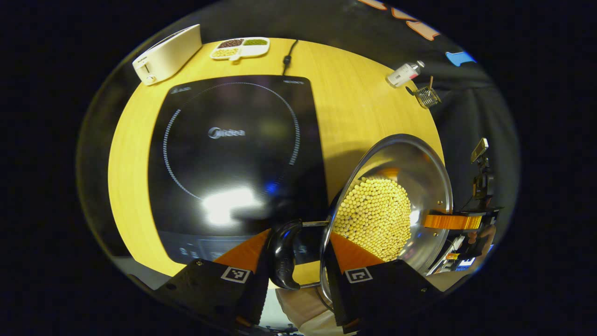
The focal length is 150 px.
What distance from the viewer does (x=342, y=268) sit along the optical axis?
0.233 ft

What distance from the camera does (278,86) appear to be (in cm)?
20.6

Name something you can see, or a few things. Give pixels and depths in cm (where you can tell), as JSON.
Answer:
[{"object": "power cord", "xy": [288, 56]}, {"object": "bottle", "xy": [403, 73]}, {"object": "steel pot", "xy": [410, 163], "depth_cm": 18.3}, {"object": "small wire basket", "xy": [426, 96]}, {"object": "white box", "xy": [165, 53]}, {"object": "wooden table", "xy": [354, 102], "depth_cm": 30.7}]

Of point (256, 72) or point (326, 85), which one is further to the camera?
point (326, 85)

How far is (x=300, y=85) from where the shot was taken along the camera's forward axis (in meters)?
0.220

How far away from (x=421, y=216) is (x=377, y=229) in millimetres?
112

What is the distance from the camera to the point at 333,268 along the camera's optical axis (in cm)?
7.9

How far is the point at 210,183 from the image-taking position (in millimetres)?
162

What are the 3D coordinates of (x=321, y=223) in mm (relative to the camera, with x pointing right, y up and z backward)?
(19, -51, -121)

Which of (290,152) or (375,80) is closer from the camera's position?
(290,152)

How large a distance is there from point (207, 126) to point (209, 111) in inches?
1.11

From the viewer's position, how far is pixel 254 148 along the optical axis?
18.4 cm

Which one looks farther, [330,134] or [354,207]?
[330,134]

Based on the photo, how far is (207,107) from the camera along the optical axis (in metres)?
0.170

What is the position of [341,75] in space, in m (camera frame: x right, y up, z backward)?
(0.115, 0.290, -0.309)

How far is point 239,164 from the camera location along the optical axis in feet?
0.576

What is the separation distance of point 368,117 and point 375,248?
12.42 inches

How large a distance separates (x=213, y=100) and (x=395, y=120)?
0.444 m
